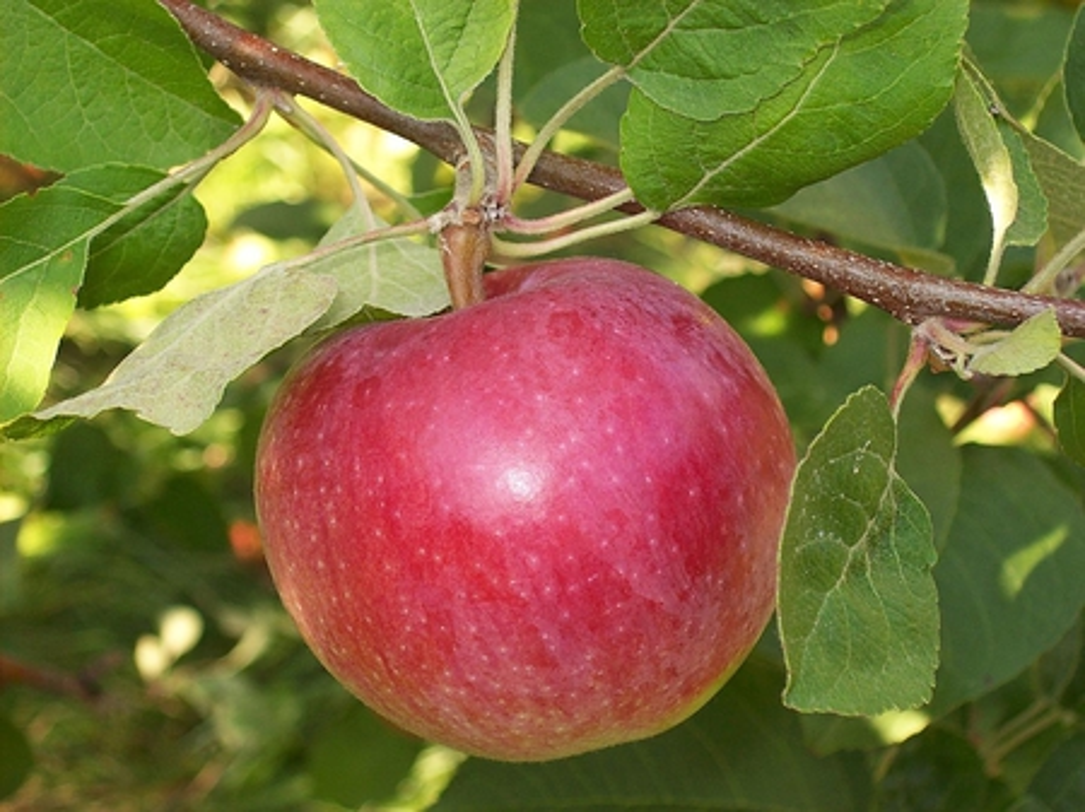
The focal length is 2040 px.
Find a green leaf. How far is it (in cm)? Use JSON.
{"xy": [857, 572], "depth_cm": 28.2}
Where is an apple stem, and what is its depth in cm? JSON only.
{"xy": [464, 259], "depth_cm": 31.2}
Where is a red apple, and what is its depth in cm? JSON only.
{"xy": [531, 512], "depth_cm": 28.4}
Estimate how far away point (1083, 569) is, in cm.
39.2
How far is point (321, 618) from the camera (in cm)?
30.6
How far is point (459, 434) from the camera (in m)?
0.286
